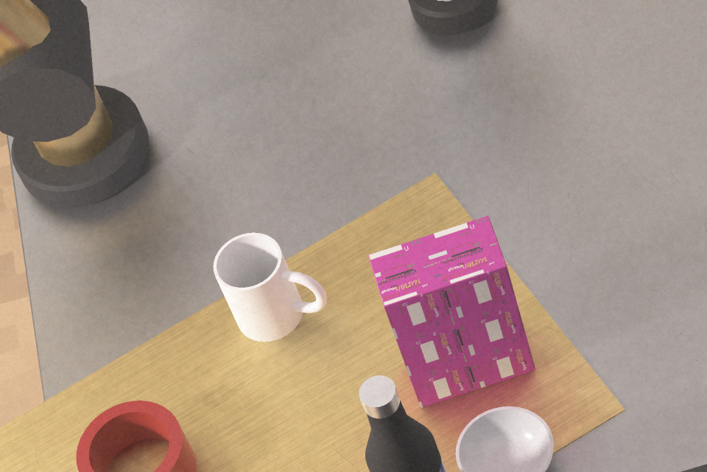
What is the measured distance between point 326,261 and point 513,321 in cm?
26.0

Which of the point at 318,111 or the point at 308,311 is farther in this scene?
the point at 318,111

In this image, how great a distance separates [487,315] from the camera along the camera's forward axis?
1.924 m

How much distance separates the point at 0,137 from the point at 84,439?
1.590 meters

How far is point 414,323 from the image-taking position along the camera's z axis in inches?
75.15

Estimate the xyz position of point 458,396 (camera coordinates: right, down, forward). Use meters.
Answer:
(0.096, 0.146, 2.008)

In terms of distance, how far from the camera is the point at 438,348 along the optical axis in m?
1.945

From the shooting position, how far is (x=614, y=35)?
222.7 centimetres

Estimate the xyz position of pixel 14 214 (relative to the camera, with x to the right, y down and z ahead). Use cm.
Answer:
(-52.9, -3.3, 342.5)

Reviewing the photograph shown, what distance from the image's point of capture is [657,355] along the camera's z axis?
1.989 m

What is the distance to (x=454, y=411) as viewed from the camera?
199.9 cm

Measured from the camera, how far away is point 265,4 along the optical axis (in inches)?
92.93

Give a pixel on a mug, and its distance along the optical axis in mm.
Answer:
[263,287], 2027 mm

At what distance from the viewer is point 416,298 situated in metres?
1.882

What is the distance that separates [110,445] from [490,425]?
14.05 inches

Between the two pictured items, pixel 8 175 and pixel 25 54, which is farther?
pixel 8 175

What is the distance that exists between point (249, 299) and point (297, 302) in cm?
6.2

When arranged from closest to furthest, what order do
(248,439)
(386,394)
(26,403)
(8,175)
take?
(386,394) → (248,439) → (26,403) → (8,175)
